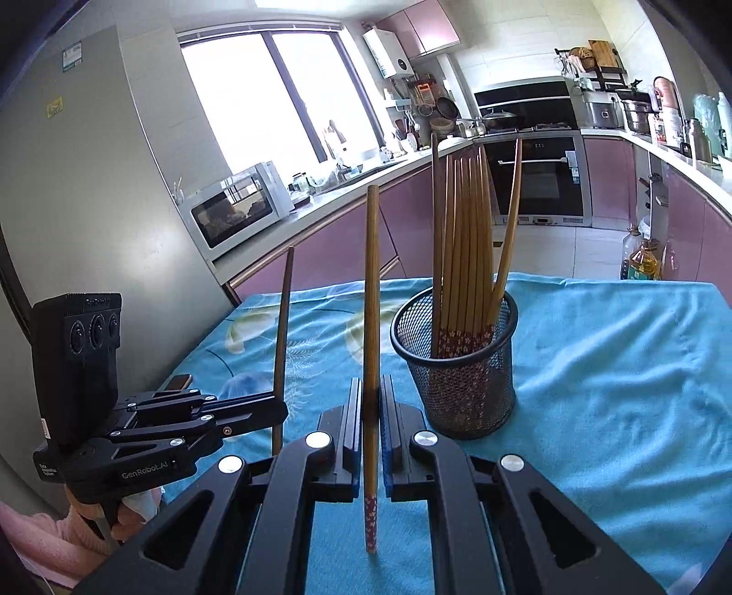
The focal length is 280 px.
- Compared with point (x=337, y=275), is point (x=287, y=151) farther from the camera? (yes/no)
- Yes
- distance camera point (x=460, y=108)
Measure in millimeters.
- 2010 mm
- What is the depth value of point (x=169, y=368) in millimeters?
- 542 mm
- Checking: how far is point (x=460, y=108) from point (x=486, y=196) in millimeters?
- 2739 mm
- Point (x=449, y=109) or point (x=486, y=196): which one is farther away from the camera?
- Point (x=449, y=109)
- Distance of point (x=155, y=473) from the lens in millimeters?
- 86 mm
